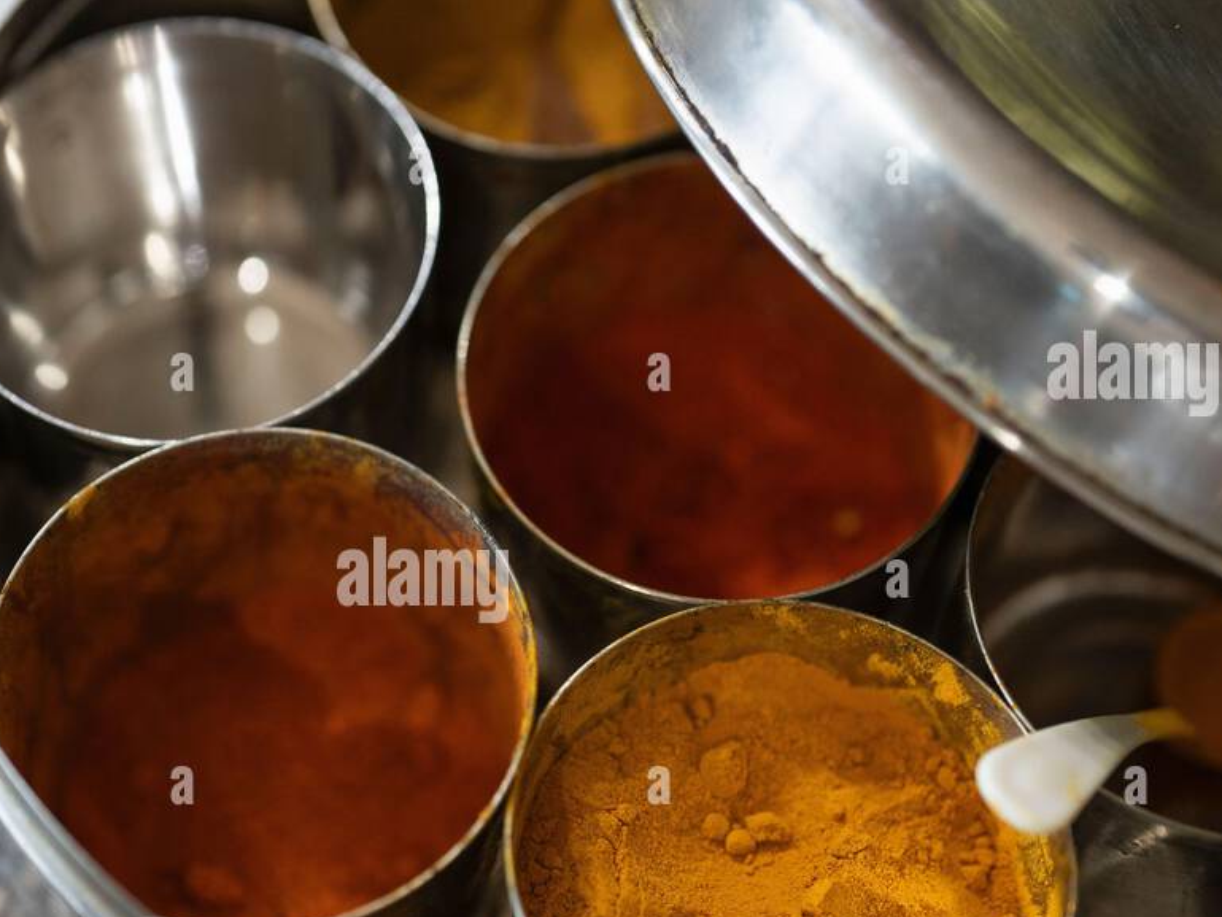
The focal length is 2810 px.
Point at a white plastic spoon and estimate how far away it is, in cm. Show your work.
Position in the image: (1065, 766)
Opposite edges: (986, 801), (1181, 714)
Apparent span = √((1181 − 986)² + (801 − 714)²) = 214 px
True span ≈ 2.3 cm
Depth = focal length × true span ÷ apparent span = 2810 × 2.3 ÷ 214 = 30.2 cm
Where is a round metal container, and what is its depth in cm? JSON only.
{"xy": [669, 663], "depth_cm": 32.4}
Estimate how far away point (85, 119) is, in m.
0.376
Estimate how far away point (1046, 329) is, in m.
0.273
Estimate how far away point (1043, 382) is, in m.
0.277
